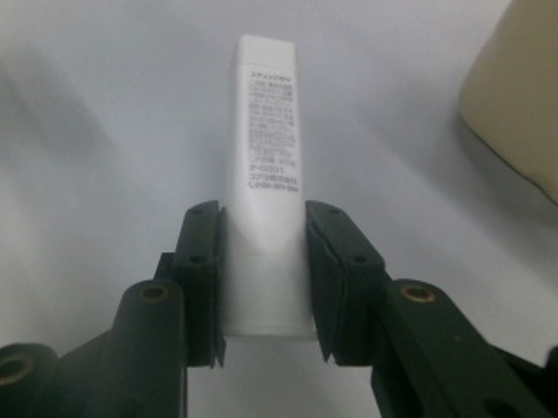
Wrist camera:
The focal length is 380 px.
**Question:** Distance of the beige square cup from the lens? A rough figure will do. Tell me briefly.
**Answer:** Estimated at 12 cm.

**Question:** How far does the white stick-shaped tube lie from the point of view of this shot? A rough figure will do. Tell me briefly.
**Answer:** Around 8 cm.

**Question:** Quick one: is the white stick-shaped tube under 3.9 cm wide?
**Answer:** yes

